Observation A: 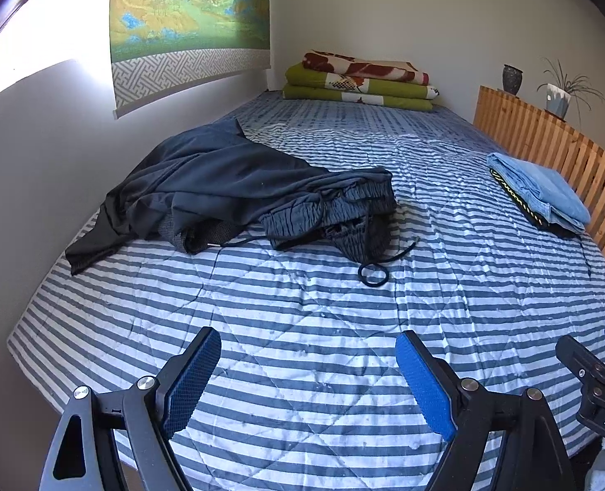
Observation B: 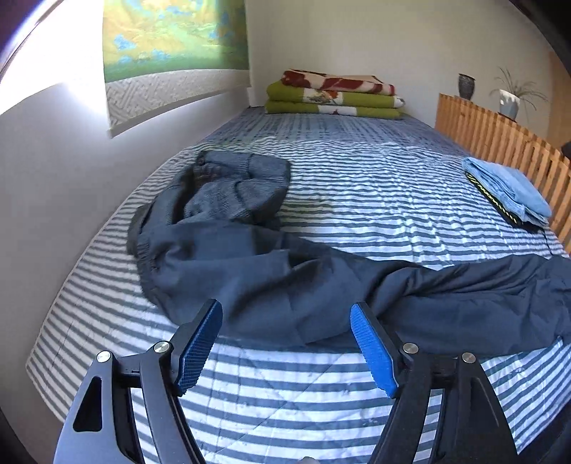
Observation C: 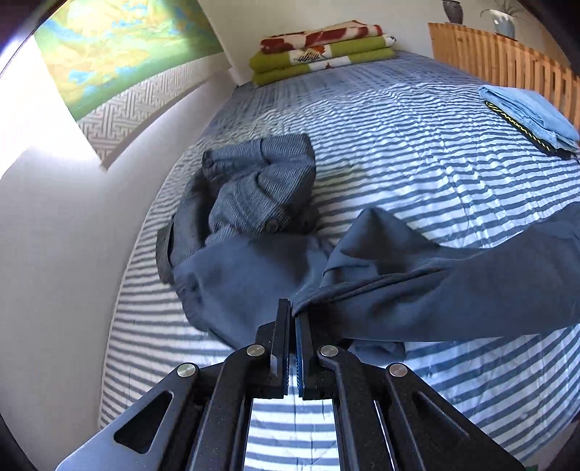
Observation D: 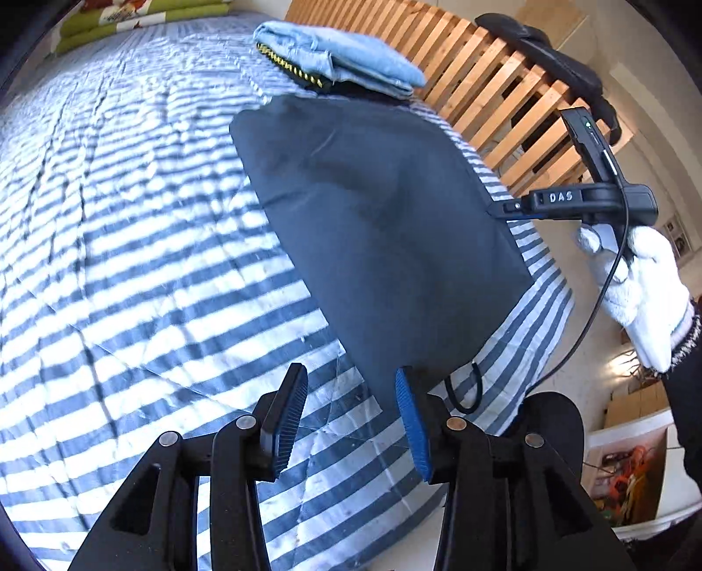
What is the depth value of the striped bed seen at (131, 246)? roughly 0.121m
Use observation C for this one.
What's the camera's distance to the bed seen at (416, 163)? roughly 0.310m
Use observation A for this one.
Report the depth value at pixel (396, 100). roughly 1.198m
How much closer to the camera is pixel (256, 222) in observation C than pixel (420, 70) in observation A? 1.129m
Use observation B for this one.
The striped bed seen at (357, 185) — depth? roughly 0.456m
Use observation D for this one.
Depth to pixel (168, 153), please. roughly 0.154m
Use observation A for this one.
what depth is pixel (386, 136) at roughly 0.739m
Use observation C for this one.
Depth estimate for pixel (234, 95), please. roughly 1.209m
